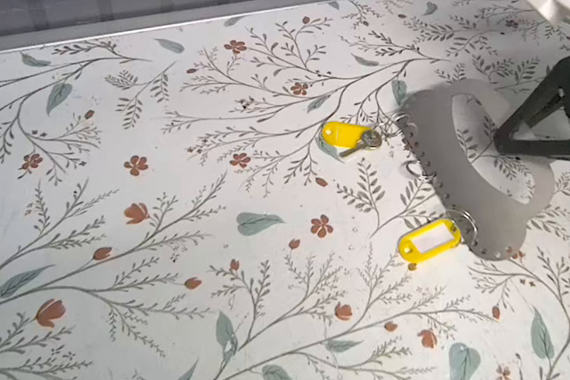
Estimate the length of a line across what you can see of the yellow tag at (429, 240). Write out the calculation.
Real size ≈ 5.0 cm
Edges: (398, 254), (458, 228)
Size in the image = √((458 − 398)² + (254 − 228)²) = 65 px
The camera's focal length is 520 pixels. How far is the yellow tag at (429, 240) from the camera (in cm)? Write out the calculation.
Distance = focal length × real size ÷ size in the image = 520 × 5.0 ÷ 65 = 40.0 cm
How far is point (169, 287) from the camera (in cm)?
33.0
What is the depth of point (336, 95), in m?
0.465
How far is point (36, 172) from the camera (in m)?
0.368
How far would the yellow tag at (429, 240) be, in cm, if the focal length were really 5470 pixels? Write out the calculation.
Distance = focal length × real size ÷ size in the image = 5470 × 5.0 ÷ 65 = 420.8 cm
